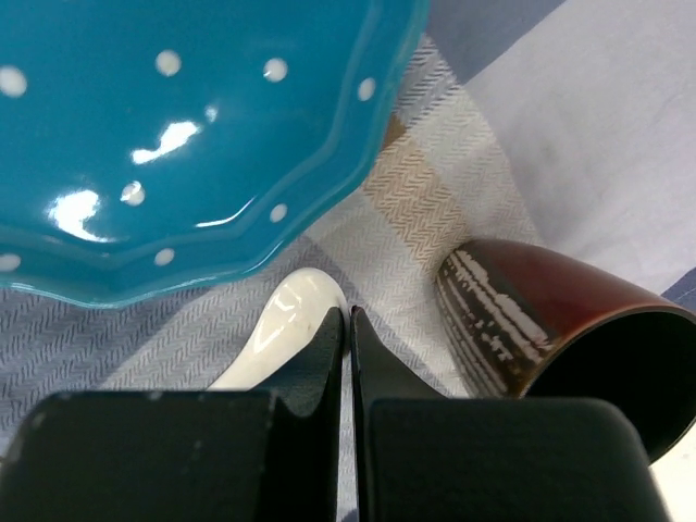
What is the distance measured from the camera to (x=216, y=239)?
0.151 meters

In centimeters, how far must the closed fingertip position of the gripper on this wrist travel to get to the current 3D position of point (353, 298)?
3.2

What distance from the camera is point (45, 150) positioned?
0.134 m

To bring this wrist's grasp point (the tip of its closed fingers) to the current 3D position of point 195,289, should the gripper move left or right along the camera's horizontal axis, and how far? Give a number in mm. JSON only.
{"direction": "left", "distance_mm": 60}

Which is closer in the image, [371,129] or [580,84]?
[371,129]

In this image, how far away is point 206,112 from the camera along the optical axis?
138 mm

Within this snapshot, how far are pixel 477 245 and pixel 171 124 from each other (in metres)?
0.122

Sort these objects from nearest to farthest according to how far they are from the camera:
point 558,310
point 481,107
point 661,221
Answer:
point 558,310 < point 481,107 < point 661,221

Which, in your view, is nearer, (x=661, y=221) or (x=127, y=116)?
(x=127, y=116)

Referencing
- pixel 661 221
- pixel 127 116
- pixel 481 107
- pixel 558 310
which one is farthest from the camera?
pixel 661 221

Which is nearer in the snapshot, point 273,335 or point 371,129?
point 371,129

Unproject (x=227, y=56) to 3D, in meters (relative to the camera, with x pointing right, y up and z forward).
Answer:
(-0.039, 0.066, 0.133)

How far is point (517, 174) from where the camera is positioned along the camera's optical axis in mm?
173

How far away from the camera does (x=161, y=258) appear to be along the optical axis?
0.149 meters

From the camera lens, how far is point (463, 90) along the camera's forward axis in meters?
0.156

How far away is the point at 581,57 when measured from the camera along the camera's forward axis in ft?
0.522

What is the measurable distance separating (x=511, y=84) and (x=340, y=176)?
0.076 metres

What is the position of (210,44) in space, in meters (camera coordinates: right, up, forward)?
(-0.044, 0.068, 0.131)

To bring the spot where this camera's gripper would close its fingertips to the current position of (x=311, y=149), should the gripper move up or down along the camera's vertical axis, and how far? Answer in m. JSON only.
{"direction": "up", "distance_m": 0.056}

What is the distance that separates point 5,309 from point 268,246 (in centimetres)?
10.3

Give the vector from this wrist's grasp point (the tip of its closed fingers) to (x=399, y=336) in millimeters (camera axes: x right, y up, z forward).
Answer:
(23, -16, 44)

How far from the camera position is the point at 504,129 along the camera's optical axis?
0.165 meters

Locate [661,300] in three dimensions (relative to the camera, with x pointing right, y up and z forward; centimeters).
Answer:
(8.2, -1.0, 11.2)

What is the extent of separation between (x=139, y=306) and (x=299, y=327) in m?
0.062

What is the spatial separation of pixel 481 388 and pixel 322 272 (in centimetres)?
7.8

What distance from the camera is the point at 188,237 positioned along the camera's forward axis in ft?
0.494

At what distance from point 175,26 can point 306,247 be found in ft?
0.281
